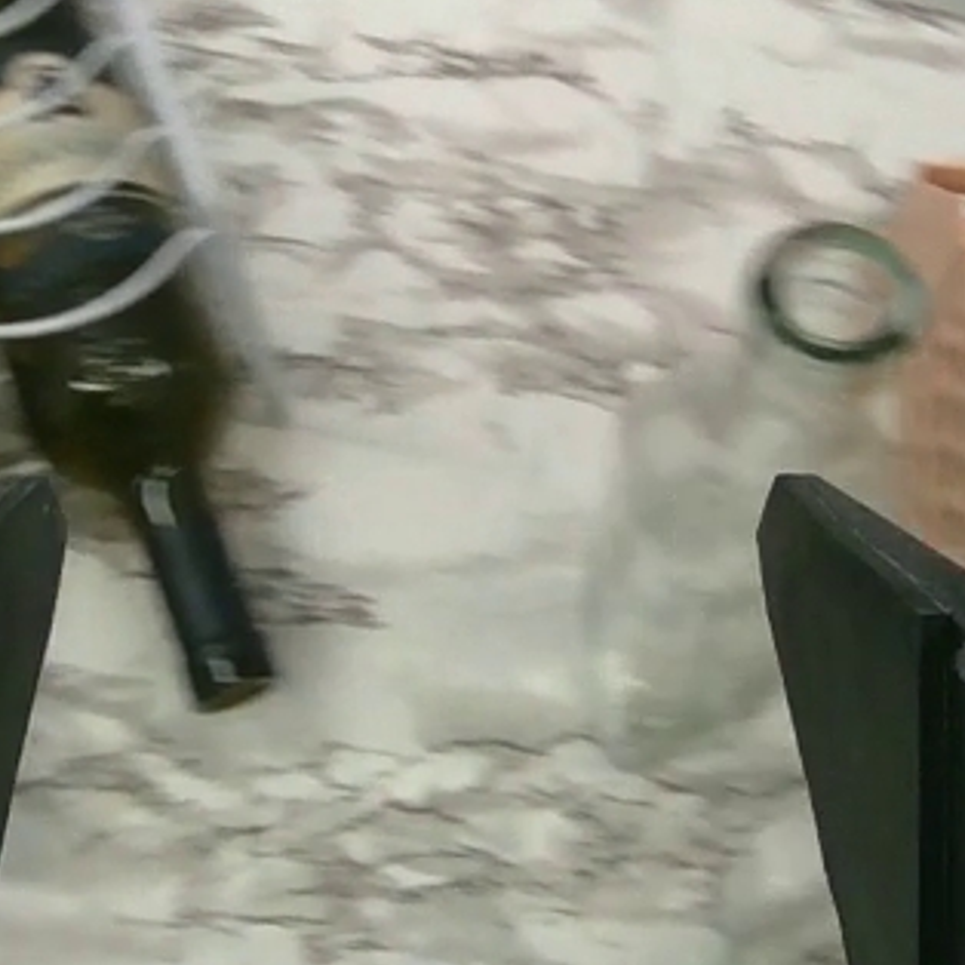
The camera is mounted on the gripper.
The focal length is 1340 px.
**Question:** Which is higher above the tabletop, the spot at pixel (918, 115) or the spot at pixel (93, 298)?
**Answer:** spot at pixel (93, 298)

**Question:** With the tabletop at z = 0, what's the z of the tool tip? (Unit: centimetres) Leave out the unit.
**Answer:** 31.3

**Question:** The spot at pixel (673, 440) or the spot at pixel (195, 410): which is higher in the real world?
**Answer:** spot at pixel (673, 440)

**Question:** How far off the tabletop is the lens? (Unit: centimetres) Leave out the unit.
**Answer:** 45.3

